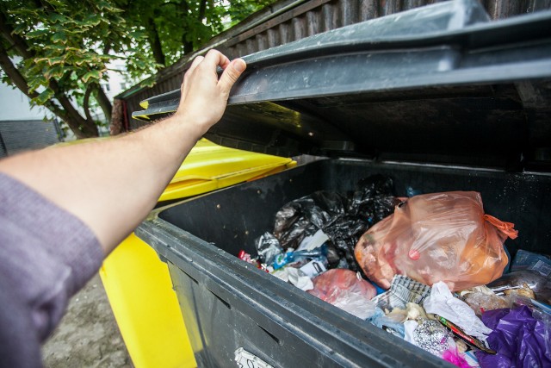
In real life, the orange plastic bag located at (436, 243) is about 44.6 cm long.
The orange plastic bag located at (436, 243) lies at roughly 87.5 cm from the camera.
